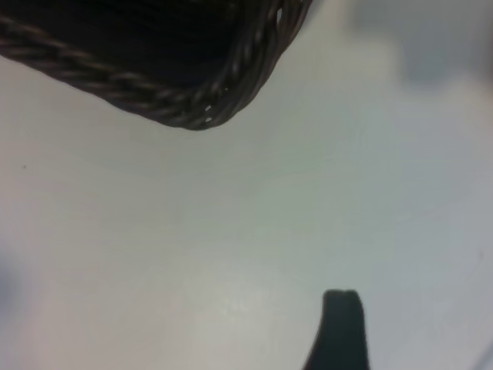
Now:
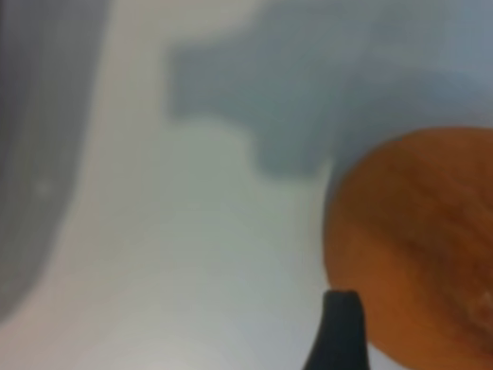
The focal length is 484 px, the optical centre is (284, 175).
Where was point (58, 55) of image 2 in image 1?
out of view
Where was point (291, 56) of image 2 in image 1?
out of view
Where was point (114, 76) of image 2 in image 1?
out of view
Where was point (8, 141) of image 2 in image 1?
out of view
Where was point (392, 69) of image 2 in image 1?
out of view
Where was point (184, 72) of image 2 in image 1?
out of view
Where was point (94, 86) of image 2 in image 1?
out of view
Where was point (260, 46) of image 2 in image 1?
out of view
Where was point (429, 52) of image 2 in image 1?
out of view
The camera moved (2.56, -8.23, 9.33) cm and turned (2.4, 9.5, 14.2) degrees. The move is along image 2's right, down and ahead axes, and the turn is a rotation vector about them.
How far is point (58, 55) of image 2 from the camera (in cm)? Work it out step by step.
Same point in image 1: out of view, so can't triangulate
Estimated depth ~ 13.6 cm
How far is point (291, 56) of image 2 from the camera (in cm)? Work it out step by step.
Same point in image 1: out of view, so can't triangulate
Estimated depth ~ 14.3 cm
